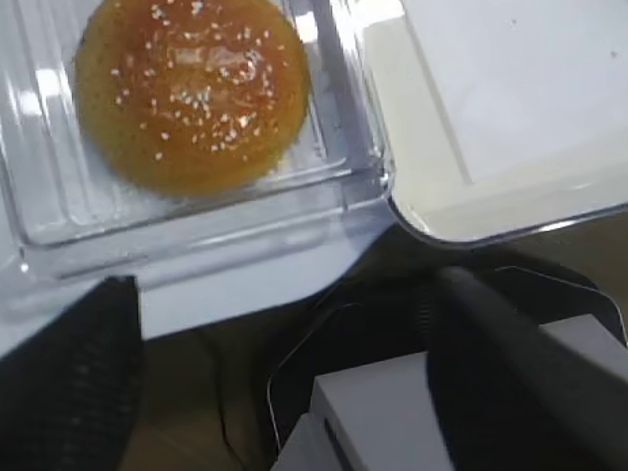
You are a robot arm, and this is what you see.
Between the duller seeded bun @ [191, 82] and point [59, 266], which is at greater depth?
(1) point [59, 266]
(2) the duller seeded bun @ [191, 82]
Answer:
1
Point [2, 302] or point [111, 322], which one's closer?
(1) point [2, 302]
(2) point [111, 322]
Answer:
2
Under 10cm from the camera, point [12, 262]?
(1) No
(2) Yes
Answer:
1
What's the z-distance of point [0, 145] from the camera?
(1) 6.2cm
(2) 12.9cm
(3) 27.2cm
Answer:
3
